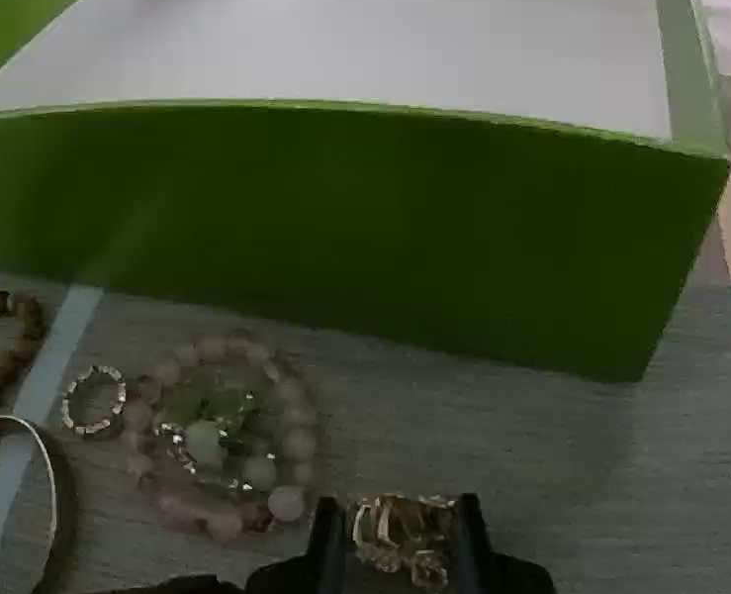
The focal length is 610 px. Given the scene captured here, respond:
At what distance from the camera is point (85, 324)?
7.10 inches

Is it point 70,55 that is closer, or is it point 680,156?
point 680,156

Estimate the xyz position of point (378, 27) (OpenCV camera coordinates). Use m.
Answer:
(0.004, -0.123, 0.259)

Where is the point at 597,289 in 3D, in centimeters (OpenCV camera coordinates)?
(4.7, -0.2, 11.7)

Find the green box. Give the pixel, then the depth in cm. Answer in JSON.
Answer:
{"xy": [313, 213], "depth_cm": 12.6}

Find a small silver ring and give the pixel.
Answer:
(94, 399)

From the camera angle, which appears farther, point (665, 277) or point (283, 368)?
point (283, 368)

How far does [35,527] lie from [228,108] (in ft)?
0.40

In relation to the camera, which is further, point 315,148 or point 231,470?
point 231,470

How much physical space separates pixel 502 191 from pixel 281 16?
0.732ft

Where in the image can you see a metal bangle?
(9, 488)

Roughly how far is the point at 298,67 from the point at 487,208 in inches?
6.53

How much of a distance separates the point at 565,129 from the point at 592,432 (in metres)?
0.08

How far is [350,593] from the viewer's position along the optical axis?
0.398 feet

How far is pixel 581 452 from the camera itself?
0.437 feet

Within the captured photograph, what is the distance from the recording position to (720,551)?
0.369 ft

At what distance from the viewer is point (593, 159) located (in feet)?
0.30

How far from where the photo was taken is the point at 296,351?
0.16 metres

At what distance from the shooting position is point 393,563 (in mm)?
119

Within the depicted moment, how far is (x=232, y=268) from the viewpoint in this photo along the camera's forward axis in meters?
0.15
